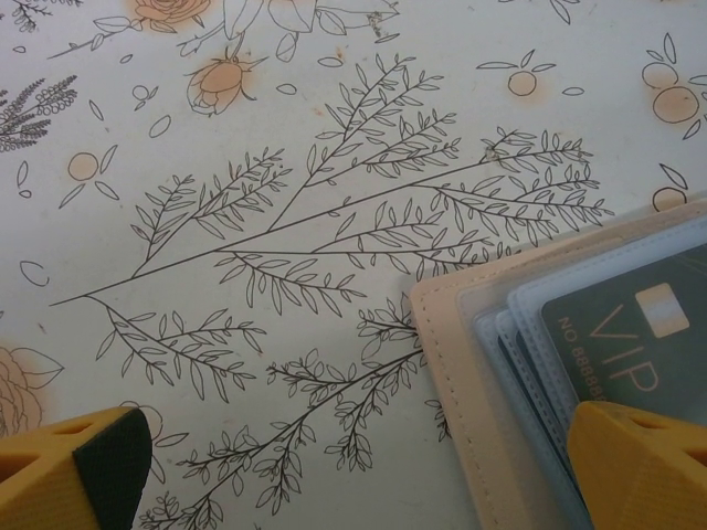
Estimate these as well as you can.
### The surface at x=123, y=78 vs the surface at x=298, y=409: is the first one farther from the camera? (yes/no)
Yes.

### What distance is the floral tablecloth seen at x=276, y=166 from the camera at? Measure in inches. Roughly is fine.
5 in.

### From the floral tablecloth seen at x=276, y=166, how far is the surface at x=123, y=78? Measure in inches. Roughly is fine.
2 in.

